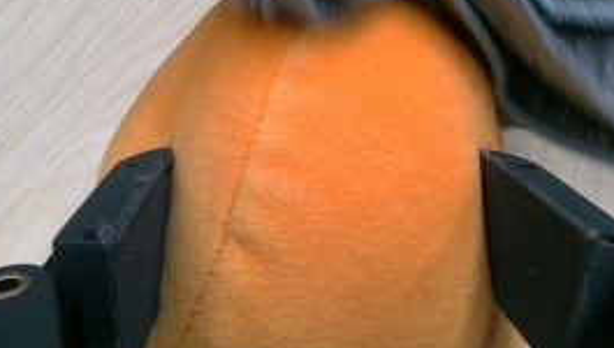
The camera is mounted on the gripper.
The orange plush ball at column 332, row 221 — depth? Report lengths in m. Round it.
It's roughly 0.08 meters from the lens.

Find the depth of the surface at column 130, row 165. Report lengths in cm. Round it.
That's 9 centimeters.

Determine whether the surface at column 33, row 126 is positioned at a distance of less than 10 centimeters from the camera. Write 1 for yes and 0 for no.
0

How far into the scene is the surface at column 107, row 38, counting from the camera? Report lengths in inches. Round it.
Estimated at 11 inches.

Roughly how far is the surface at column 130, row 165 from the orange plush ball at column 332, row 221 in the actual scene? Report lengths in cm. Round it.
That's roughly 4 centimeters.

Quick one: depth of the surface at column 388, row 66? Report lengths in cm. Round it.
It's 9 centimeters away.

